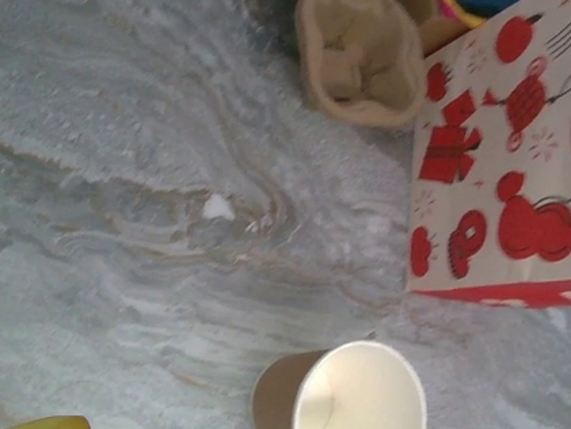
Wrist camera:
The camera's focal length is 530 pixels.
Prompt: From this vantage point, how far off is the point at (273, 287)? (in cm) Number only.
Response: 37.5

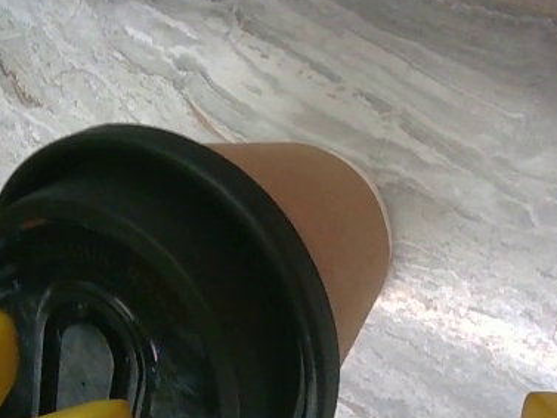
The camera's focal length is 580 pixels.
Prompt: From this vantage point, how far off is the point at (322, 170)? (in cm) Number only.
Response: 16.0

